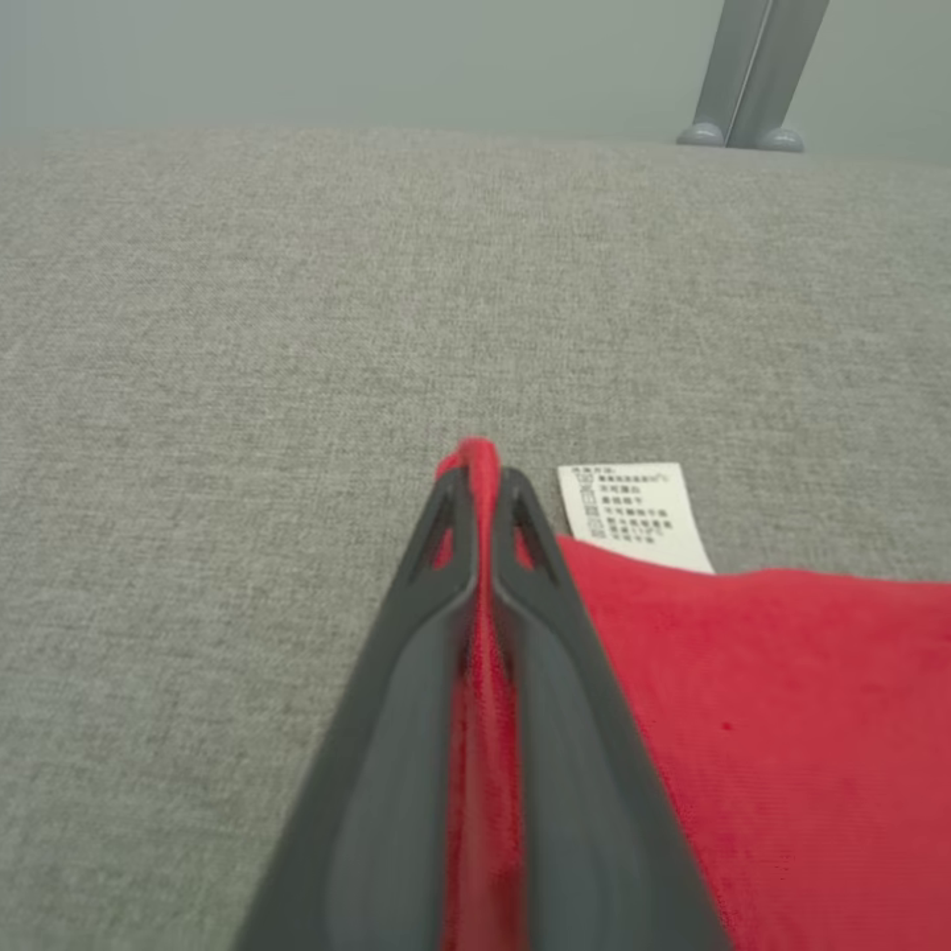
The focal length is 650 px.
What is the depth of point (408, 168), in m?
0.224
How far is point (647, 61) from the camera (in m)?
0.492
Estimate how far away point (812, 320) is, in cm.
16.9
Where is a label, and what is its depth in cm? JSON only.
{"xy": [625, 499], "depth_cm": 13.4}
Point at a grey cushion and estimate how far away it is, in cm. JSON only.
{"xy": [32, 451], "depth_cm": 14.5}
